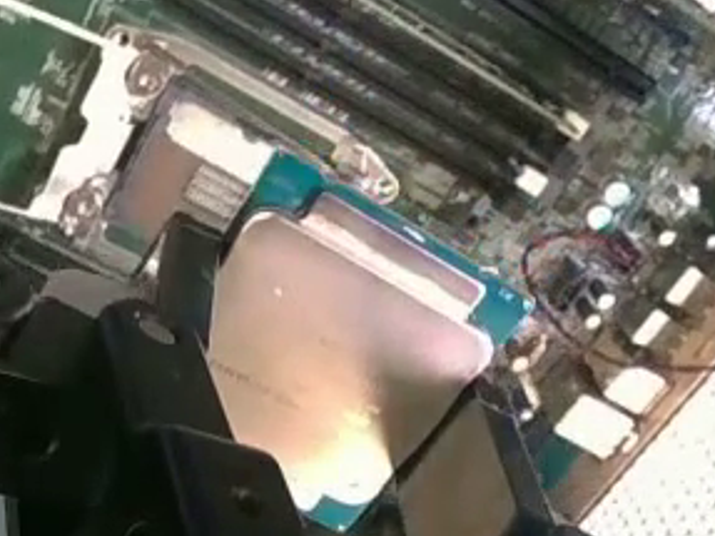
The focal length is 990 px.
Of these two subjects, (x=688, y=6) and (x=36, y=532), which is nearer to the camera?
(x=36, y=532)

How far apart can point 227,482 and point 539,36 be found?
0.25 meters

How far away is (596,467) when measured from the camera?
1.143 feet

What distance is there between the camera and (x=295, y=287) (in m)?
0.14

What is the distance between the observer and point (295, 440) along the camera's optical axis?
0.15 m

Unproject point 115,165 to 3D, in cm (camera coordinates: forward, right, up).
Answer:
(31.6, -7.7, 3.2)

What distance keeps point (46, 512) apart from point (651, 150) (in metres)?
0.27

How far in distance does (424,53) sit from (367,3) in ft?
0.07

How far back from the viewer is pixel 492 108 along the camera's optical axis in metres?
0.32

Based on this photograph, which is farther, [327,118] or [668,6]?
[327,118]

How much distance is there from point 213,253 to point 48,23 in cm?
19.2

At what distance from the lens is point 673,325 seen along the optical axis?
1.116 ft

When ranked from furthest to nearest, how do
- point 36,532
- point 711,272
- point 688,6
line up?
point 711,272 > point 688,6 > point 36,532

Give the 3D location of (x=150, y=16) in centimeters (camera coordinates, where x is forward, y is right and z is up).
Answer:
(30.1, -6.2, 7.5)

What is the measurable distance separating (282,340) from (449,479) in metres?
0.03

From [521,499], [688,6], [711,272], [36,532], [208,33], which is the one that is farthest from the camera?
[711,272]

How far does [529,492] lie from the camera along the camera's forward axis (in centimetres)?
12.8

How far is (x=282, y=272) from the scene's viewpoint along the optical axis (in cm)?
13.6

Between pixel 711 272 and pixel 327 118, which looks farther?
pixel 711 272

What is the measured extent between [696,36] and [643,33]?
0.053 ft

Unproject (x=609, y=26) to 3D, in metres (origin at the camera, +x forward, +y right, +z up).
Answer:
(0.314, 0.076, 0.073)

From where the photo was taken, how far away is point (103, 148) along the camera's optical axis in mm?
307

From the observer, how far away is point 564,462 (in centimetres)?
36.1
